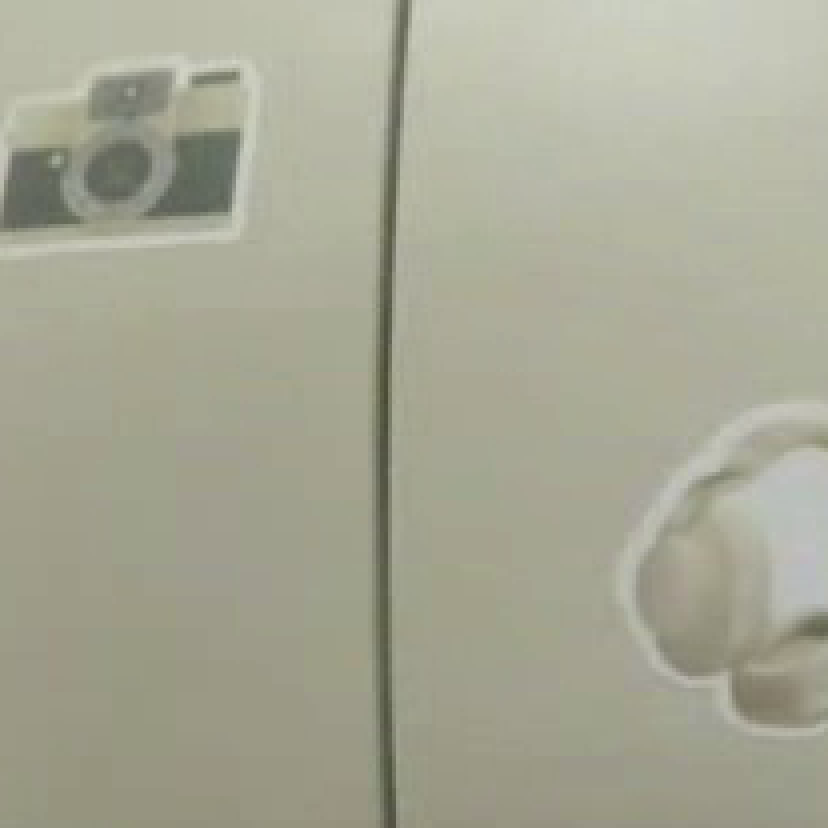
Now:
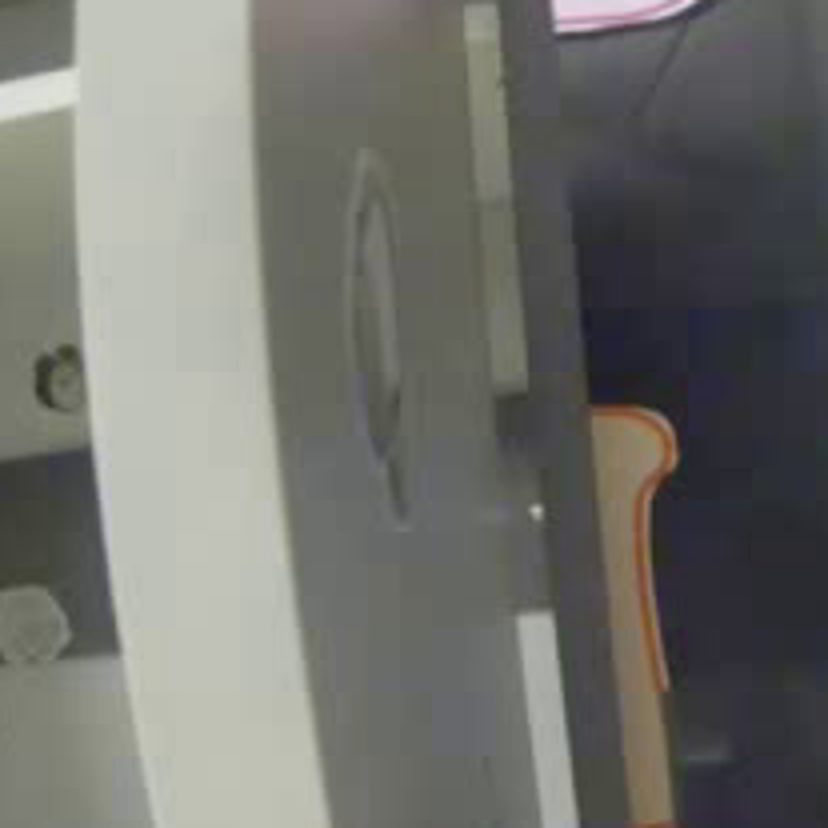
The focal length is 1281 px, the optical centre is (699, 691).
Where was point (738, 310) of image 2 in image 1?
out of view
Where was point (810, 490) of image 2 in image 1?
out of view
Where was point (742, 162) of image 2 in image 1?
out of view
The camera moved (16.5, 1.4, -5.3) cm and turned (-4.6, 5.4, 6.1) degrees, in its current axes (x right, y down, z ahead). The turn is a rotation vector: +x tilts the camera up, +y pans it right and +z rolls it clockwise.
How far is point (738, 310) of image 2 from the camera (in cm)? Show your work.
In image 1: out of view, so can't triangulate
Depth by eye ≈ 56.4 cm
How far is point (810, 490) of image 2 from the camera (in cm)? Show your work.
In image 1: out of view, so can't triangulate
Depth by eye ≈ 57.8 cm
